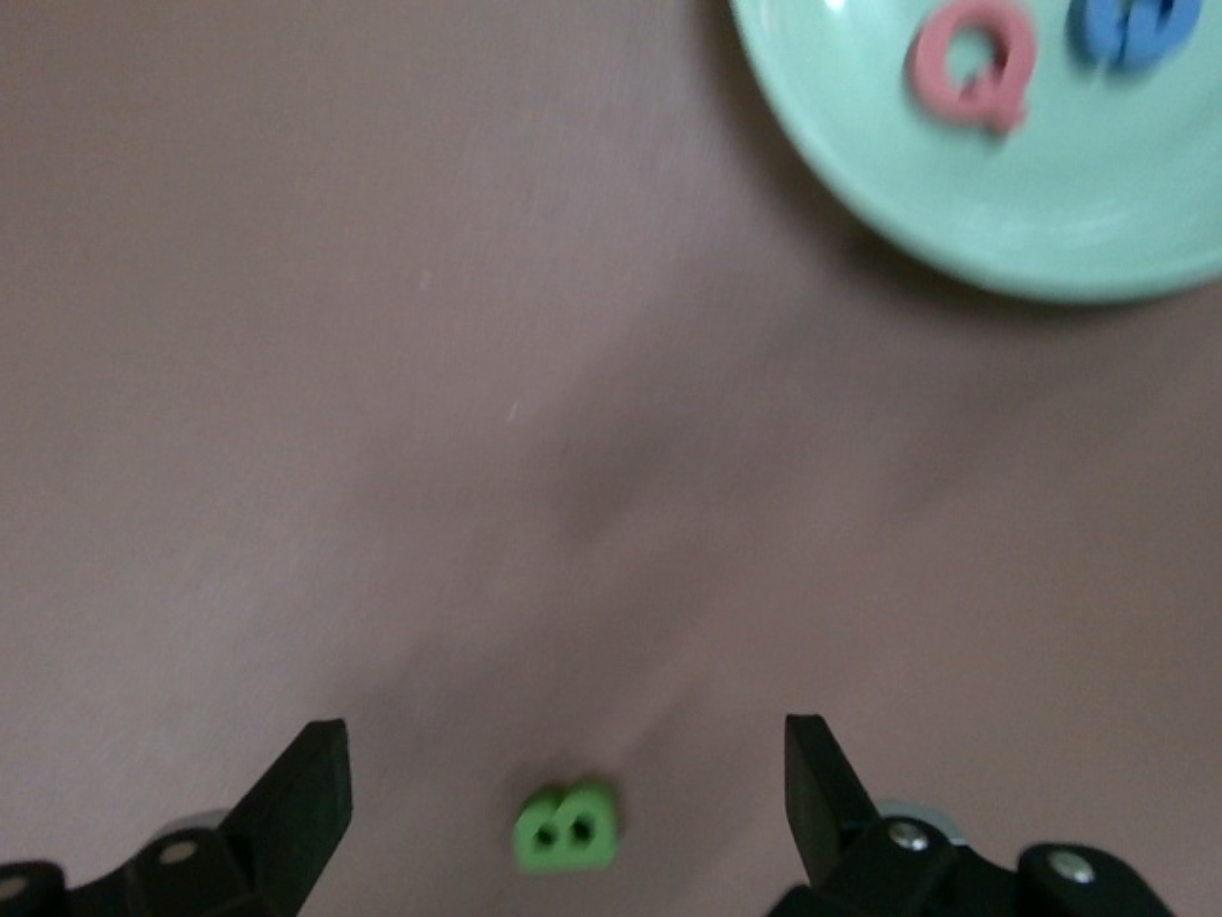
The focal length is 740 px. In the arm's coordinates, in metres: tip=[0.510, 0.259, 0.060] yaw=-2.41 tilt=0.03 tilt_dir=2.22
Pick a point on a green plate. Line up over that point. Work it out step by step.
Green plate: at (1093, 205)
Going straight down, the gripper lands at: (578, 622)
Offset right in the image ≈ 0.148 m
Offset up in the image ≈ 0.123 m
Image right, in the arm's axes = (cos(yaw), sin(yaw)) = (cos(-2.41), sin(-2.41)) = (-0.744, -0.668)
Image up, in the arm's axes = (-sin(yaw), cos(yaw)) = (0.668, -0.744)
Move = offset right × image right + offset up × image up = 0.148 × (-0.744, -0.668) + 0.123 × (0.668, -0.744) = (-0.028, -0.190) m
Goal = tip + move = (0.510, 0.259) + (-0.028, -0.190) = (0.482, 0.069) m
Distance to move = √((-0.028)² + (-0.190)²) = 0.192 m
Lined up before moving (within 0.02 m)? 0.192 ≥ 0.02, so no
